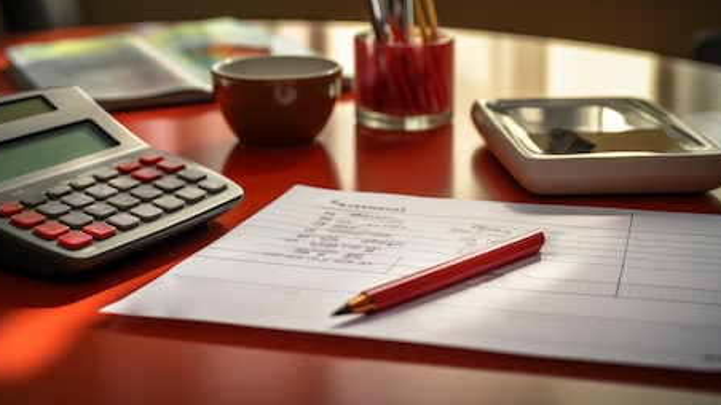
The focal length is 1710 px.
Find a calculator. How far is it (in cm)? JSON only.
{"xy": [43, 182], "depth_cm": 89.1}
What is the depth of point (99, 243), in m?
0.840
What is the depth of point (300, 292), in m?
0.811
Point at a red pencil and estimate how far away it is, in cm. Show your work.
Pixel: (444, 275)
Opposite edges: (332, 314), (544, 238)
Size in the image = sqrt((544 - 332)^2 + (314 - 238)^2) = 225 px
True size: about 10.7 cm
Depth = focal length * true size / size in the image = 1710 * 10.7 / 225 = 81.3 cm
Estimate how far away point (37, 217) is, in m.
0.852
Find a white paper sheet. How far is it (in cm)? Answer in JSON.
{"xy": [504, 306], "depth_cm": 79.6}
